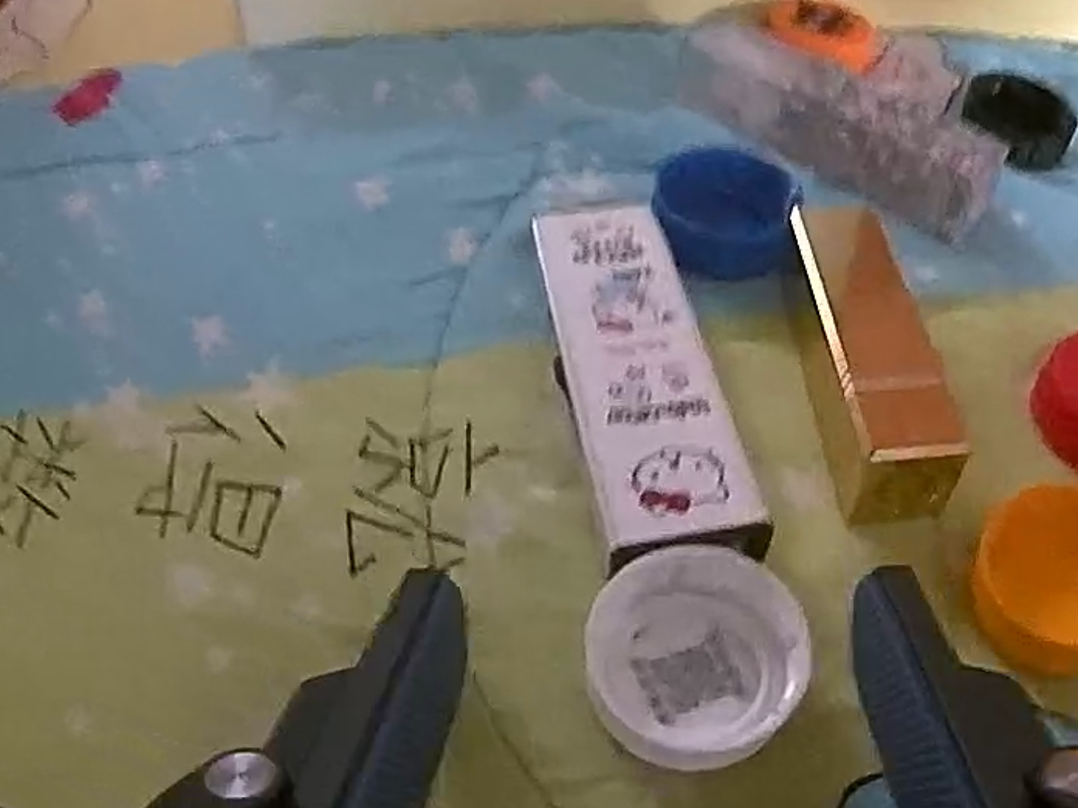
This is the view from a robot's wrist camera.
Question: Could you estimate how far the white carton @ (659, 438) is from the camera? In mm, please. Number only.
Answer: 148

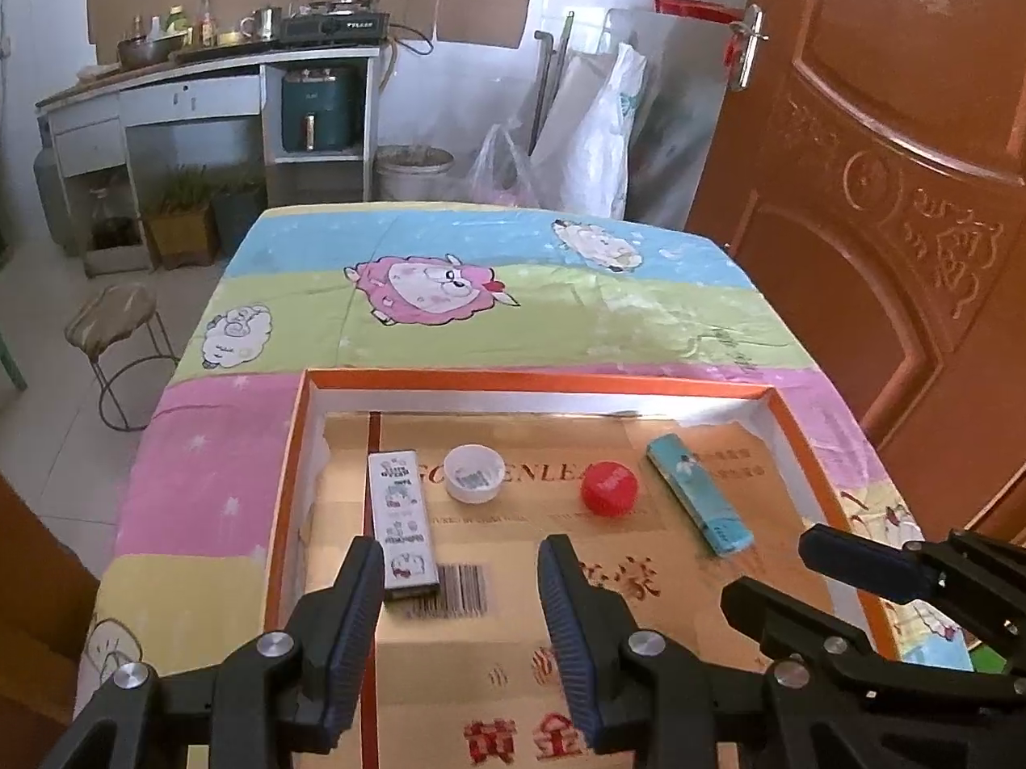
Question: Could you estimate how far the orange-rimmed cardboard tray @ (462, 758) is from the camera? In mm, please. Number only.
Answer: 162

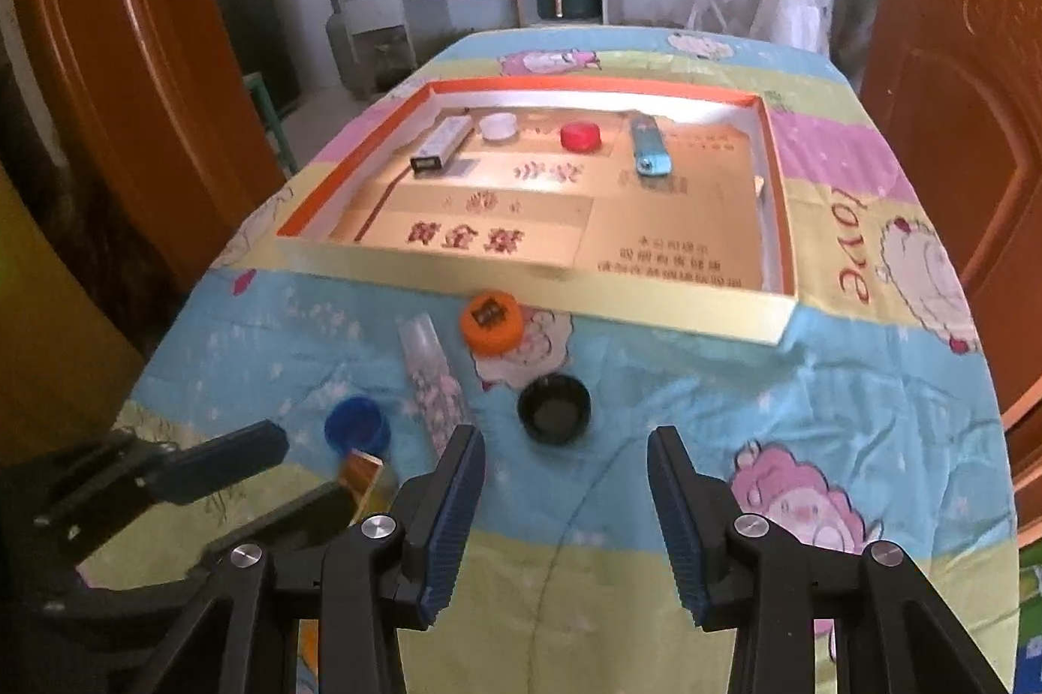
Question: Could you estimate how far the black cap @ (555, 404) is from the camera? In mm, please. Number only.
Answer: 191

